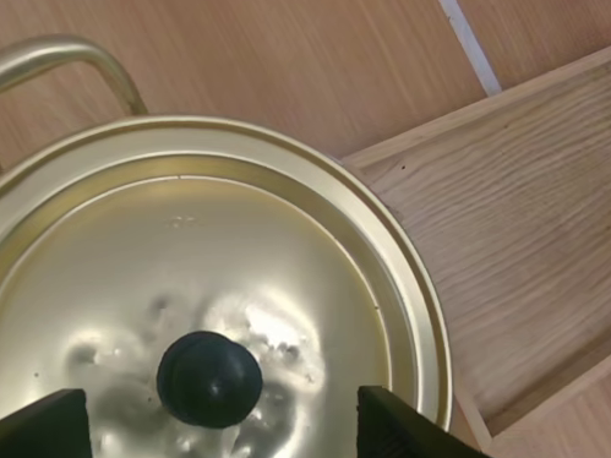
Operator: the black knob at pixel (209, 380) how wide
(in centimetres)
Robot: 2.9 cm
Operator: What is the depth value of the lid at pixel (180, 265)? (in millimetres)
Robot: 155 mm
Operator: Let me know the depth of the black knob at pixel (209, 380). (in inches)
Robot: 4.8 in
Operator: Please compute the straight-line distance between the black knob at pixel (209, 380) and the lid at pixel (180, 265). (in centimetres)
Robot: 4.7 cm
